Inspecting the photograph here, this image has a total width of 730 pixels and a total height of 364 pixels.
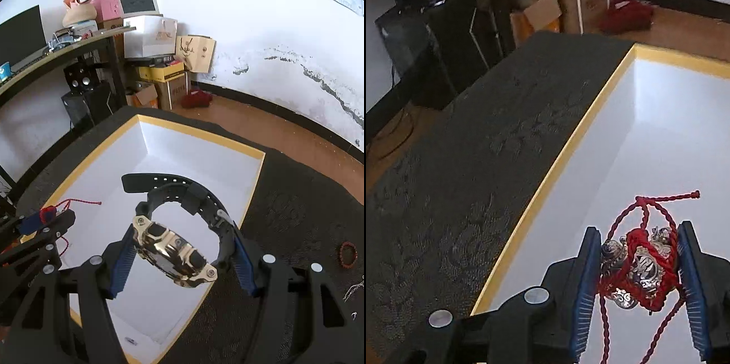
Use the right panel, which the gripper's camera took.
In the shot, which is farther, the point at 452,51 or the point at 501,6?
the point at 452,51

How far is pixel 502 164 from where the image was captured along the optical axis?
375 millimetres

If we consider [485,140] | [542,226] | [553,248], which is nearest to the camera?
[542,226]

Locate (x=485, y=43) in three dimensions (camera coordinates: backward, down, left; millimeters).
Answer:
(-1044, -474, 241)

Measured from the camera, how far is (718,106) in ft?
0.946

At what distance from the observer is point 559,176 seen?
0.766 ft

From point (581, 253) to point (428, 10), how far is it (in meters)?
0.966

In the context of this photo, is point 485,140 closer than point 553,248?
No

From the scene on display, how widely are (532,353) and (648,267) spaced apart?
0.059m

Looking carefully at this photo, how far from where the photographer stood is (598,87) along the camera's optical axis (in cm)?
42.6

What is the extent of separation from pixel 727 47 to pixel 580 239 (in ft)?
4.226

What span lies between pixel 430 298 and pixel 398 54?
1033 millimetres

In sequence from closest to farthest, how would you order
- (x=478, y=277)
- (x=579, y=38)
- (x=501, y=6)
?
(x=478, y=277), (x=579, y=38), (x=501, y=6)

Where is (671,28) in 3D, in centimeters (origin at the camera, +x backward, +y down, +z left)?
(-127.8, -71.5, -54.2)

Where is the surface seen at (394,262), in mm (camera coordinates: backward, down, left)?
(-327, 92, 180)

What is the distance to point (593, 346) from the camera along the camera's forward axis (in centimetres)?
24.0

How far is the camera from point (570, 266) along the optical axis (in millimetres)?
101

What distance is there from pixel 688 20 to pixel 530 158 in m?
1.384

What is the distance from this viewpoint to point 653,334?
23.4 cm

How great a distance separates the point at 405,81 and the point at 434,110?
178 mm

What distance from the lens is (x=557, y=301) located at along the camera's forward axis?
8.5 centimetres

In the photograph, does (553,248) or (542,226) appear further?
(553,248)

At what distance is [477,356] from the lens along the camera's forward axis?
0.245 ft
